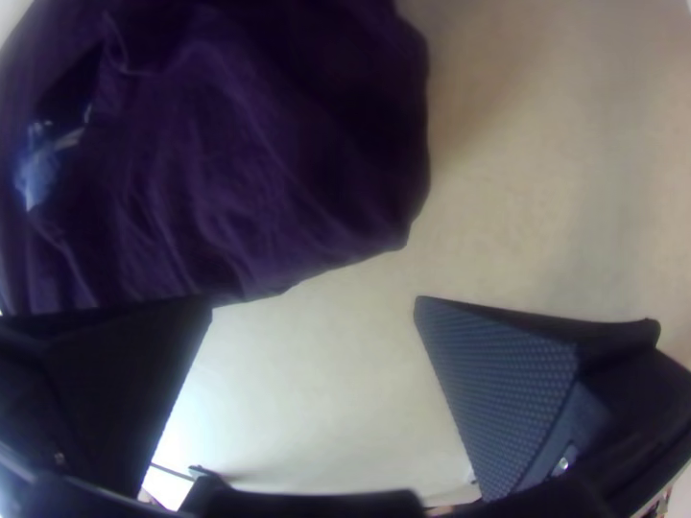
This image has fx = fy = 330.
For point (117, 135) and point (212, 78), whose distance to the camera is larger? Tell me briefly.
I think point (117, 135).
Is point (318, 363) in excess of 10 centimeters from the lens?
Yes.
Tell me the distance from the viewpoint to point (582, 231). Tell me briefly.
It's about 14.7 centimeters away.
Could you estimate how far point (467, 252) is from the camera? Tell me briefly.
16.2 centimeters.
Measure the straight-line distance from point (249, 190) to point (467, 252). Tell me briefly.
That's roughly 11.0 centimeters.
